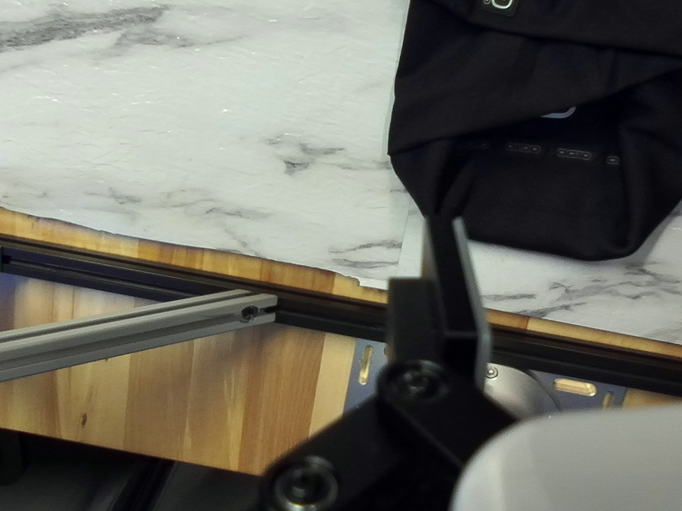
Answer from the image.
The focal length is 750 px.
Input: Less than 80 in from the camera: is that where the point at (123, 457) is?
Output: Yes
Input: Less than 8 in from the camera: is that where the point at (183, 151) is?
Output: No
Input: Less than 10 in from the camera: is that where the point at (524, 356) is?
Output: No
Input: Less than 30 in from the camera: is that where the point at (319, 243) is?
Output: Yes
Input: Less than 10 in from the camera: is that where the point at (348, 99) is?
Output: No
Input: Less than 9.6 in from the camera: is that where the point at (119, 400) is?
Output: No
